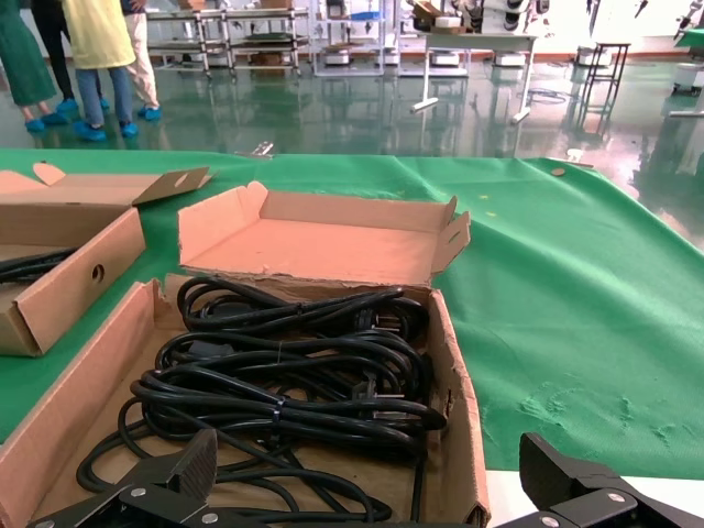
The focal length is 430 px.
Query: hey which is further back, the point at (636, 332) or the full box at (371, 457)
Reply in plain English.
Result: Comparing the point at (636, 332) with the full box at (371, 457), the object at greater depth is the point at (636, 332).
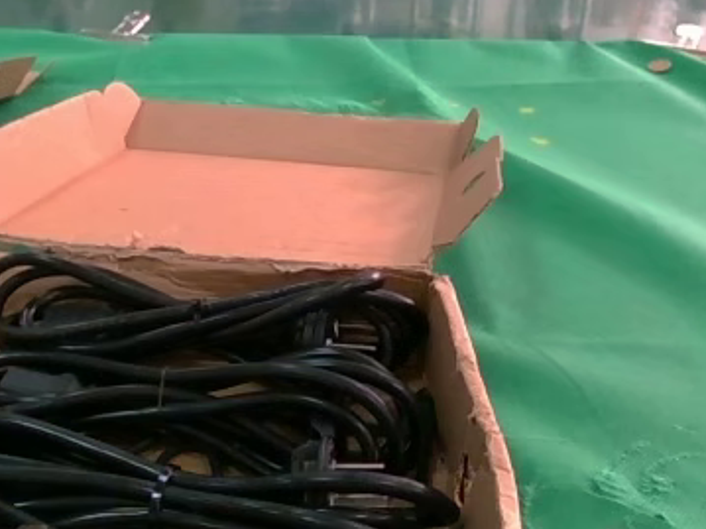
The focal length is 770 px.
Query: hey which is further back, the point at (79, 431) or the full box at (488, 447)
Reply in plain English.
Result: Comparing the point at (79, 431) with the full box at (488, 447), the object at greater depth is the point at (79, 431).
